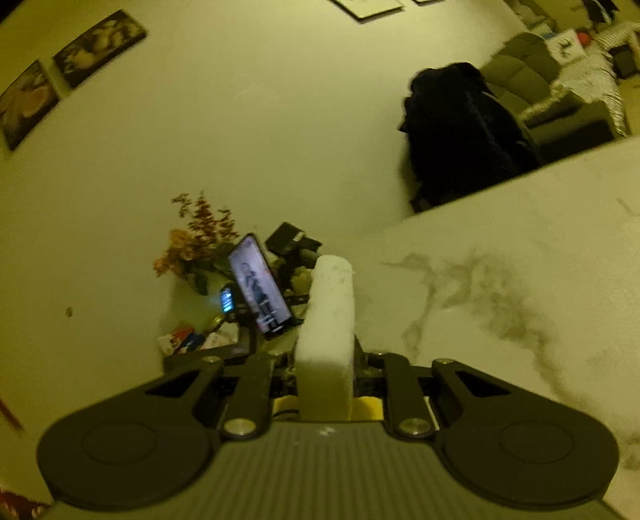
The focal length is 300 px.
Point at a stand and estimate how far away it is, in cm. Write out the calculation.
Location: (288, 239)
Endpoints: (270, 235), (302, 266)
Apparent size = √((302 - 270)² + (266 - 235)²) = 45 px
True size ≈ 10.4 cm
Depth = focal length × true size / apparent size = 300 × 10.4 / 45 = 69.3 cm
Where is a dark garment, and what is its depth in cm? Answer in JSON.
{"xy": [460, 136], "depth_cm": 81.0}
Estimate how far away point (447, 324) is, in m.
0.243
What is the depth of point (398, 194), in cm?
107.8
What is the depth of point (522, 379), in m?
0.144
